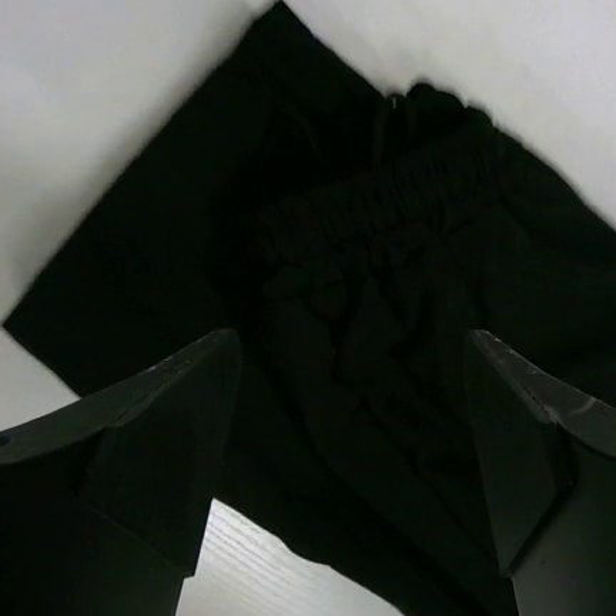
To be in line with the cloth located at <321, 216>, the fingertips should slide 2 centimetres to the left.
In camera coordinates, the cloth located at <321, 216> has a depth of 26 centimetres.
